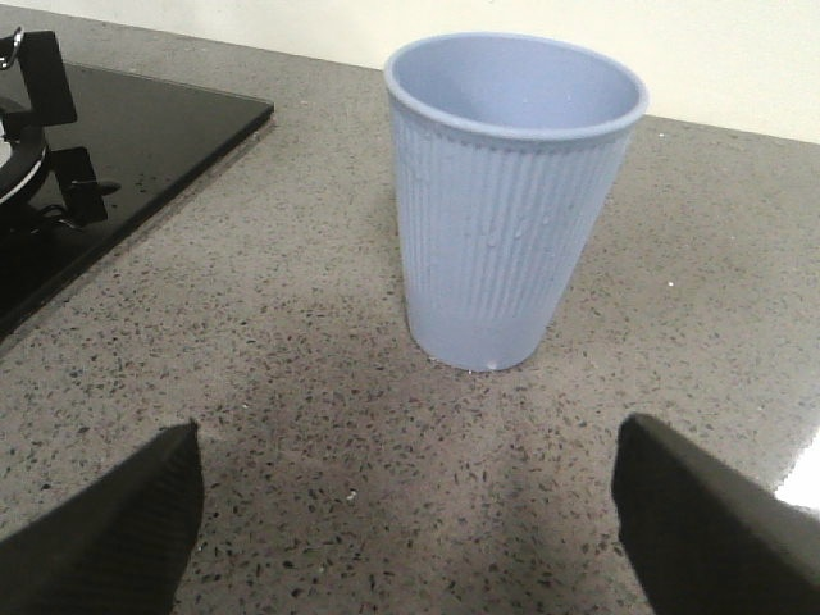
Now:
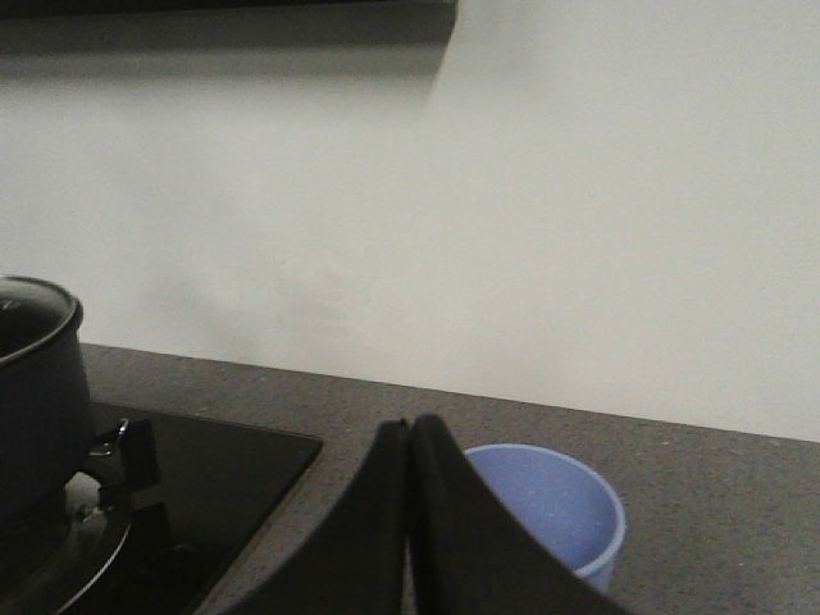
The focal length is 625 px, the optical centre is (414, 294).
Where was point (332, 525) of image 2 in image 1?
on the gripper
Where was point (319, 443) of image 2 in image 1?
[270, 108]
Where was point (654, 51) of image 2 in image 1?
out of view
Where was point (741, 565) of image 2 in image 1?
[732, 238]
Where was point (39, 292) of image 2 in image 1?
out of view
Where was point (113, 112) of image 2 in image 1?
out of view
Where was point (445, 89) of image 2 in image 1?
out of view
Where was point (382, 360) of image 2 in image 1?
[347, 37]
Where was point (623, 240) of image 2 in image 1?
out of view
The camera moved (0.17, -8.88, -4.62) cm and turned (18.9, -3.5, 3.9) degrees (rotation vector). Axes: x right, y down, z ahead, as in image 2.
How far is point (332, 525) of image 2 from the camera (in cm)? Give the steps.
In image 1: it moves with the camera, so can't triangulate
Estimated depth ~ 7.8 cm
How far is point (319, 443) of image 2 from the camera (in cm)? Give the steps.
In image 1: (270, 108)
Lens distortion: small
Corrected for the turn = (270, 108) rotated by (-18.9, 3.5, -3.9) degrees = (310, 329)
Shift in y = 329 - 443 = -114 px
Pixels from centre = 329 - 294 = 35 px
Depth = (focal length * move down - pixels from centre * move ahead) / shift = (625 * (-8.88) - 35 * (-4.62)) / (-114) = (-5550 - (-161.7)) / (-114) = -5388.3 / (-114) = 47.3 cm
